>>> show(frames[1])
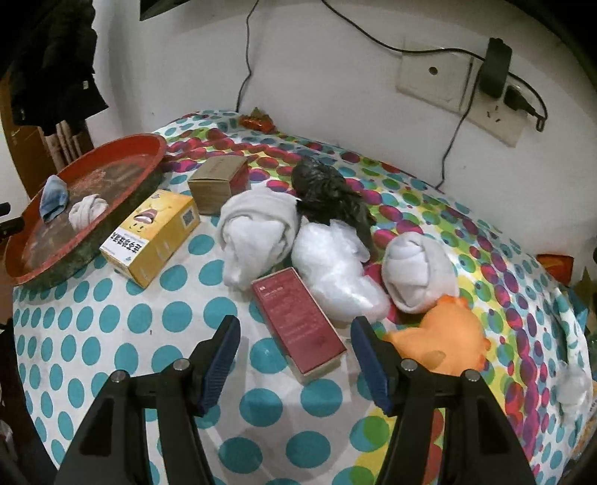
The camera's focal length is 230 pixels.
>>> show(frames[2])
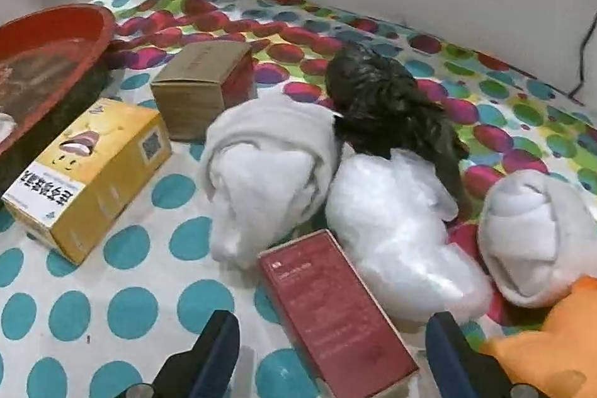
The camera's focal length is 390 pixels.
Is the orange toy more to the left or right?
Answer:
right
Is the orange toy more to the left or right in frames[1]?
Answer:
right
